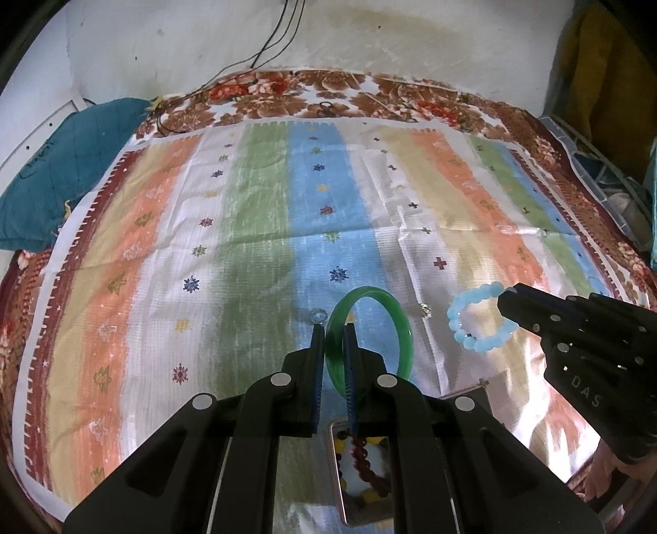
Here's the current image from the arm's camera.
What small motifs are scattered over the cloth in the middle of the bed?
Small flowers or stars
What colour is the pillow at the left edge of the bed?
Dark teal
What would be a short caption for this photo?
Robot gripper holding a bangle over a bed
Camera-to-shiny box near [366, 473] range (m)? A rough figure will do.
Roughly 0.18 metres.
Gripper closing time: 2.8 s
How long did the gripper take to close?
The gripper took 2.8 s to close.
